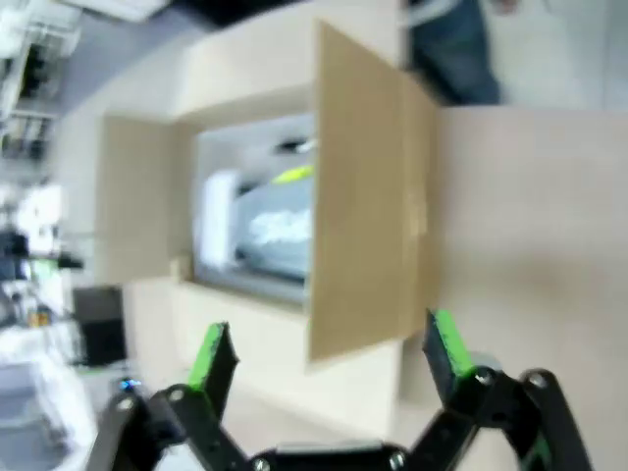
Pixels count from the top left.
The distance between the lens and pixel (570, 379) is 30.5 centimetres.
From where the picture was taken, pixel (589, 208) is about 29.5 centimetres away.
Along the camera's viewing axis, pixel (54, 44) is 271.3 centimetres out.
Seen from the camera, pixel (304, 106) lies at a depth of 42.3 centimetres.
